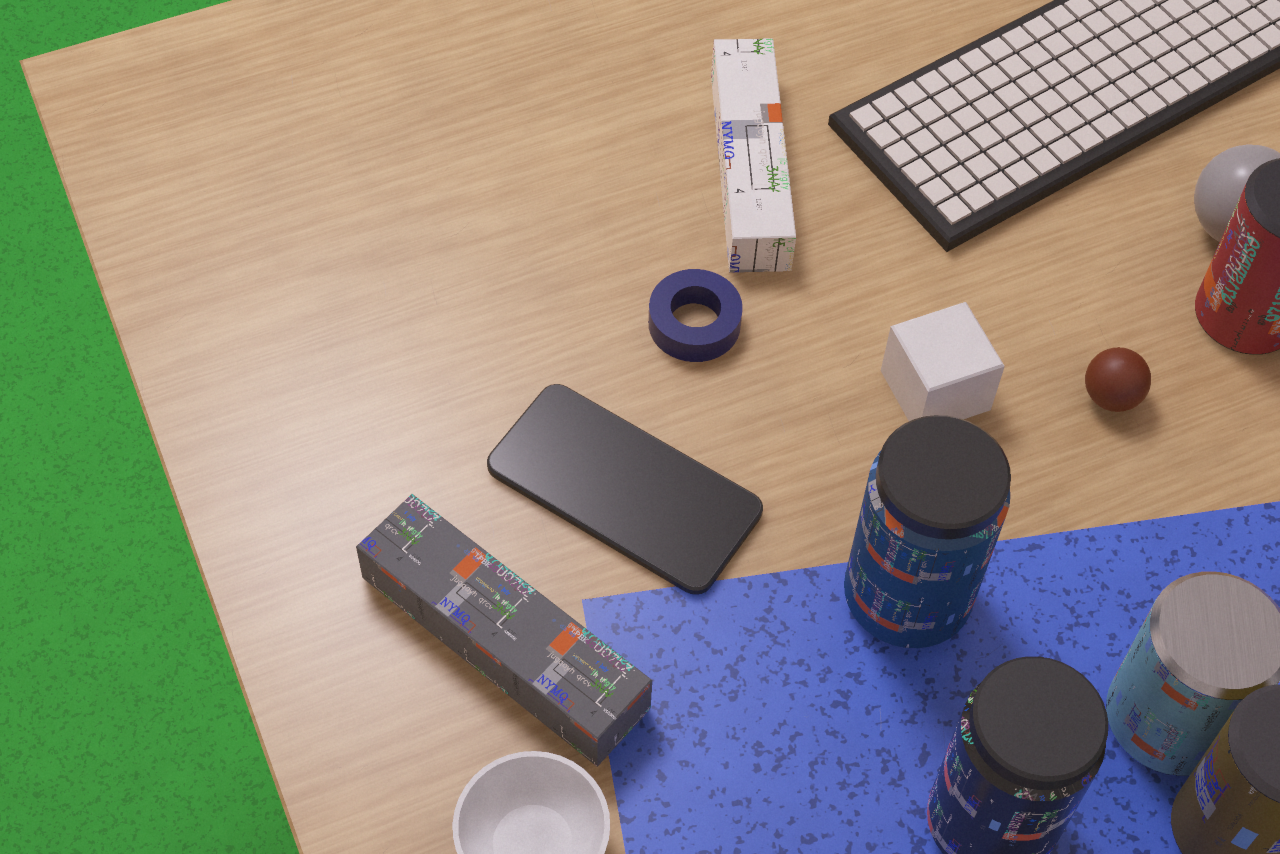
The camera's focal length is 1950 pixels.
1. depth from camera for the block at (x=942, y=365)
1169 mm.
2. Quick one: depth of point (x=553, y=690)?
1063 mm.
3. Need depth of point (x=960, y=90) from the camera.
1333 mm.
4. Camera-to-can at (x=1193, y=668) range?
1001 mm.
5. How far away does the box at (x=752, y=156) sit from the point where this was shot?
1271 mm.
